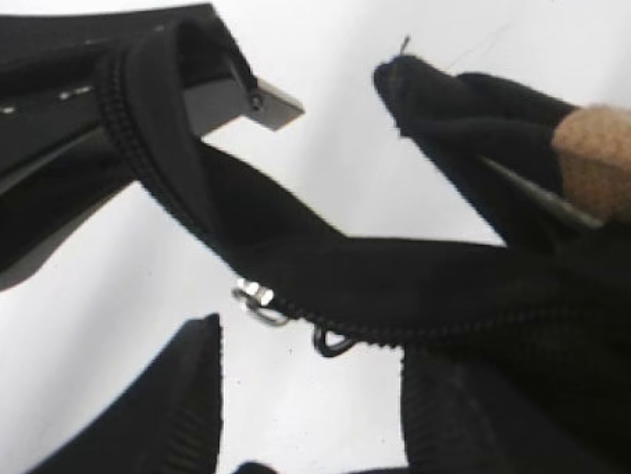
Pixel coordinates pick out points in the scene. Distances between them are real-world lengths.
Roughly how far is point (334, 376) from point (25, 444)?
0.222 m

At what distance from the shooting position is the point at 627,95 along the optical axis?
27.8 centimetres

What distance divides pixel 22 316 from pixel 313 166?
0.230 meters

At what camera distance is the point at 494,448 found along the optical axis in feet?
0.257

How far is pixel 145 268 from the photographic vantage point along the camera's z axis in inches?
15.71

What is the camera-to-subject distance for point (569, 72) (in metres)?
0.292

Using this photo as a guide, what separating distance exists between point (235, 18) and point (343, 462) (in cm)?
25.5

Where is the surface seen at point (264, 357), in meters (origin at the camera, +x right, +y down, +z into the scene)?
(-0.026, 0.061, 0.344)

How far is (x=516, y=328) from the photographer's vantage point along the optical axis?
94 mm

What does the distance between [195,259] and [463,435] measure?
1.008 ft

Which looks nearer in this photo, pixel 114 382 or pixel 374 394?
pixel 374 394

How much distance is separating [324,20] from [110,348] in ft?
0.733

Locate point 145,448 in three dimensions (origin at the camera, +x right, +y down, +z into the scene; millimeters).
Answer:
(-19, 24, 79)

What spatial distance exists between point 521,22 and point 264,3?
0.153 metres

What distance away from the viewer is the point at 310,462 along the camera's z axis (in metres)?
0.321

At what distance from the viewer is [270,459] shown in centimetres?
33.3

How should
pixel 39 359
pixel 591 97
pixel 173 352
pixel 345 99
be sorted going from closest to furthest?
pixel 173 352, pixel 591 97, pixel 345 99, pixel 39 359

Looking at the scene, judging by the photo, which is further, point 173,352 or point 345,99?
point 345,99

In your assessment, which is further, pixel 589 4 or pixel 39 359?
pixel 39 359

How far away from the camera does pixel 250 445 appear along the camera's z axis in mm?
339

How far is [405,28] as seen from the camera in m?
0.340

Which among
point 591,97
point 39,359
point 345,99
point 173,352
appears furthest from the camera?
point 39,359

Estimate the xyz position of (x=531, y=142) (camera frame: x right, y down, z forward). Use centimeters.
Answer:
(3.4, -1.5, 10.6)
